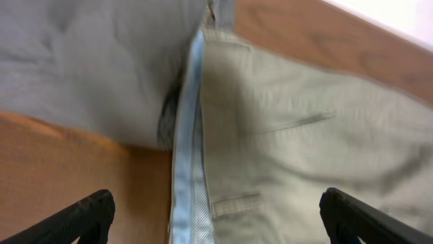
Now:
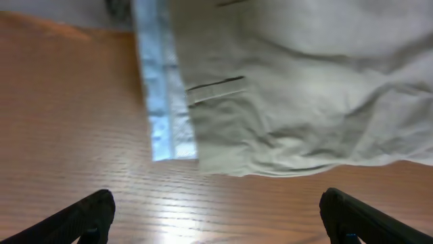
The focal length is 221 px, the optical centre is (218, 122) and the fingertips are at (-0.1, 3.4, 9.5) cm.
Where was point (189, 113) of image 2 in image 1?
[213, 226]
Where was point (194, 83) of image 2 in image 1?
[219, 197]
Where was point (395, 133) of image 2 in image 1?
out of view
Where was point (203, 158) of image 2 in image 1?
out of view
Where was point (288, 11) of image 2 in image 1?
[291, 142]
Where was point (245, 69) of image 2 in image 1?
[260, 187]
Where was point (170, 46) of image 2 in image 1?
[198, 163]
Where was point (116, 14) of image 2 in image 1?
[161, 136]
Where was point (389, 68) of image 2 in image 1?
[381, 192]
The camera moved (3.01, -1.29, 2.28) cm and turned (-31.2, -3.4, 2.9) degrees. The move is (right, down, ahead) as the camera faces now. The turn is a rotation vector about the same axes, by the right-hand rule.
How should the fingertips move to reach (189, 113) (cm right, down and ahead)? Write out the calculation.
In image 1: (213, 226)
Lens distortion: small
Without the rotation = (213, 226) rotated by (31.2, 3.4, -2.9) degrees = (228, 99)
Shift in x = 228 - 189 = 39 px
Pixels from centre = 228 - 218 = 10 px
Depth = (focal length * move right - pixels from centre * move ahead) / shift = (221 * 3.01 - 10 * 2.28) / 39 = (665.21 - 22.8) / 39 = 642.41 / 39 = 16.5 cm
Right of the camera = (x - centre x) * depth / focal length = (189 - 218) * 16.5 / 221 = -2.2 cm
Down from the camera = (y - centre y) * depth / focal length = (113 - 122) * 16.5 / 221 = -0.7 cm
From the fingertips = (right, down, depth) - fingertips = (-2.2, -0.7, 16.5) - (-0.1, 3.4, 9.5) = (-2.1, -4.1, 7.0) cm
Between the fingers? no
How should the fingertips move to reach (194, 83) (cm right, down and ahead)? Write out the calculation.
In image 1: (219, 197)
Lens distortion: small
Without the rotation = (219, 197) rotated by (31.2, 3.4, -2.9) degrees = (233, 73)
Shift in x = 233 - 194 = 39 px
Pixels from centre = 233 - 218 = 15 px
Depth = (focal length * move right - pixels from centre * move ahead) / shift = (221 * 3.01 - 15 * 2.28) / 39 = (665.21 - 34.2) / 39 = 631.01 / 39 = 16.2 cm
Right of the camera = (x - centre x) * depth / focal length = (194 - 218) * 16.2 / 221 = -1.8 cm
Down from the camera = (y - centre y) * depth / focal length = (83 - 122) * 16.2 / 221 = -2.9 cm
From the fingertips = (right, down, depth) - fingertips = (-1.8, -2.9, 16.2) - (-0.1, 3.4, 9.5) = (-1.7, -6.3, 6.7) cm
Between the fingers? no
